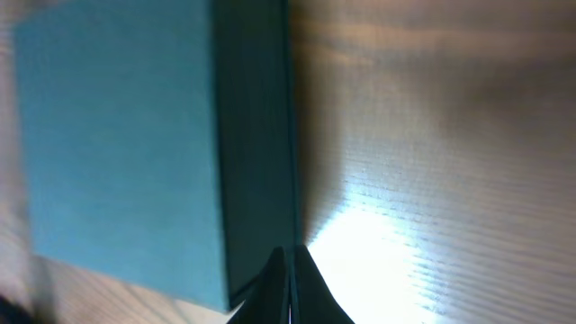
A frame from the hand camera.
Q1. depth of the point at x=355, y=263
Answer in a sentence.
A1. The point at x=355, y=263 is at a depth of 19.7 centimetres.

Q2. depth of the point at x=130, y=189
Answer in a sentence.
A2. The point at x=130, y=189 is at a depth of 16.6 centimetres.

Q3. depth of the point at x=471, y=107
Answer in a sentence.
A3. The point at x=471, y=107 is at a depth of 15.8 centimetres.

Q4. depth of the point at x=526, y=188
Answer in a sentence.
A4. The point at x=526, y=188 is at a depth of 15.1 centimetres.

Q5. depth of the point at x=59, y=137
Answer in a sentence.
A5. The point at x=59, y=137 is at a depth of 19.8 centimetres.

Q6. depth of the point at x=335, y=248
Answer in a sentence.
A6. The point at x=335, y=248 is at a depth of 20.3 centimetres.

